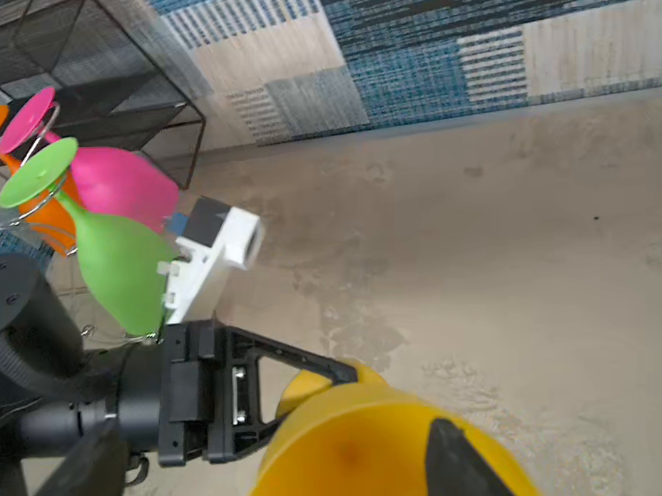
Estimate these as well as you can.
Q1. Need to know how much deeper point (337,229) is than point (541,261). Answer in centimetres. Leave out the unit.
A1. 10.5

Q2. Is point (377,358) nearer the camera than point (379,189), or is it the reverse?
A2. point (377,358)

Q3. Is point (134,157) nearer the camera than point (491,219), or is it the reverse?
A3. point (134,157)

Q4. How long would a straight line from point (379,189) to point (377,358) be, in centimetres? Leave out the unit.
A4. 20.9

Q5. need distance point (541,261) to point (141,97)
Answer in centimetres. Leave out the unit.
A5. 56.2

Q6. Tell me how far it is between point (337,229) and point (134,157). Answer in centimetres. Leave out the unit.
A6. 27.6

